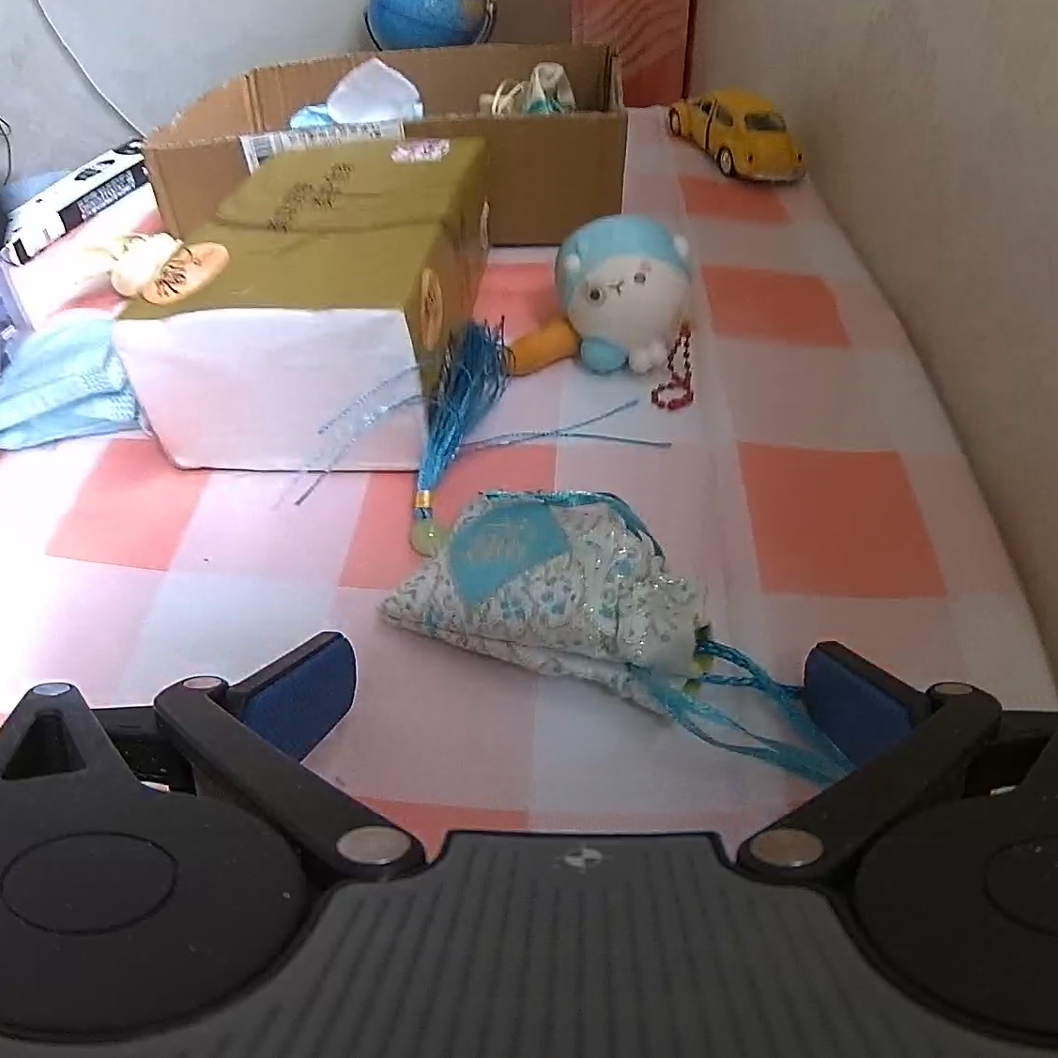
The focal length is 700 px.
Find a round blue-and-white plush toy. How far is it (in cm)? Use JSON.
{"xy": [619, 271], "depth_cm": 21.6}
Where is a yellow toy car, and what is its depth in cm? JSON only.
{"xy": [728, 123], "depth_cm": 36.4}
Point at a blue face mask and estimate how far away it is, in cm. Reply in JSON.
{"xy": [67, 386], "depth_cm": 19.5}
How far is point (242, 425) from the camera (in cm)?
18.9
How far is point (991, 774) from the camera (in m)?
0.07
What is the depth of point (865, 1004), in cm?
3.7
